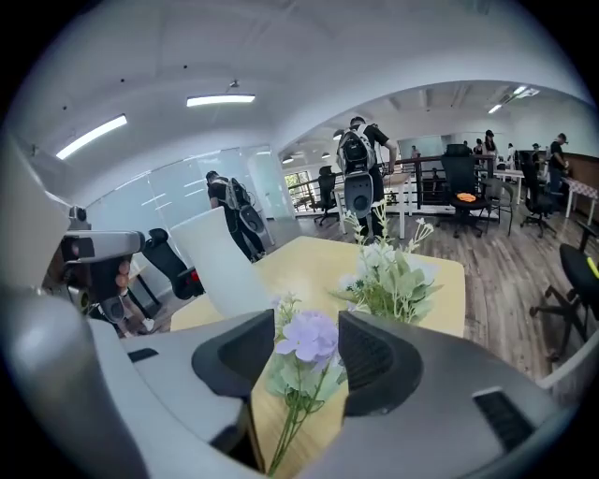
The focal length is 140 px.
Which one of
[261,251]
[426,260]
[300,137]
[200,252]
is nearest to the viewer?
[200,252]

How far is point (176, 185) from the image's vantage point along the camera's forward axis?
2.444m

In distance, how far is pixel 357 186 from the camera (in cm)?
138.4

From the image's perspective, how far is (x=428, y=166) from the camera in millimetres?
2044

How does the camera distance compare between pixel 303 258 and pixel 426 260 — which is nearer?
pixel 426 260

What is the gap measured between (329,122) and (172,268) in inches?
157.94

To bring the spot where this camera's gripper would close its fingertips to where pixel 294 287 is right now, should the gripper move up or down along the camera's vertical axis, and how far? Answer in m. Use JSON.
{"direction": "down", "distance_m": 0.079}

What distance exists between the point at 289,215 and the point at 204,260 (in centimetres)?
461.3

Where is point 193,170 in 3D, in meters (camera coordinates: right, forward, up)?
(-2.542, 2.639, 1.626)

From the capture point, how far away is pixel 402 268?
17.3 centimetres

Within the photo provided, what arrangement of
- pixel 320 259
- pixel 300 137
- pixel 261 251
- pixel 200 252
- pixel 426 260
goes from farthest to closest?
pixel 300 137 → pixel 261 251 → pixel 320 259 → pixel 426 260 → pixel 200 252

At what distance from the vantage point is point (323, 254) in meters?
0.506

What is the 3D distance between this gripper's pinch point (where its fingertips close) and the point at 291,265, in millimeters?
395

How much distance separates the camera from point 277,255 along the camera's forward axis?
1.921 feet

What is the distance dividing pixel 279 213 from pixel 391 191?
3.192 metres

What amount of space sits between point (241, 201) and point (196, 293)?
54.09 inches

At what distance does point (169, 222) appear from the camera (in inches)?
96.16

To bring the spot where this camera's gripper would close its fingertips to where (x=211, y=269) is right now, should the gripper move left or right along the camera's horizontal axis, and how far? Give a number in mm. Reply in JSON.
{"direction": "left", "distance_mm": 124}

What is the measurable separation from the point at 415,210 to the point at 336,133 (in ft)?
12.221

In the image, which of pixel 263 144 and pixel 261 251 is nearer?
pixel 261 251

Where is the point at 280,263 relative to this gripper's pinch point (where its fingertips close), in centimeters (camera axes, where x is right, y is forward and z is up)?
(-7.8, 42.2, -3.2)

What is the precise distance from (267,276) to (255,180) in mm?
3933

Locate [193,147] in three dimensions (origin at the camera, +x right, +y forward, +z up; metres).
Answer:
(-2.594, 2.526, 2.214)

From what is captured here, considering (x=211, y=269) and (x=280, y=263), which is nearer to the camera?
(x=211, y=269)

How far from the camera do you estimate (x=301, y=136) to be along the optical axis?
10.877ft

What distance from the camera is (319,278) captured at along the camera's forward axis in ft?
1.303

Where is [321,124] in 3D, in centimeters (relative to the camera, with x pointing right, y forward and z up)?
(44.2, 284.7, 276.8)
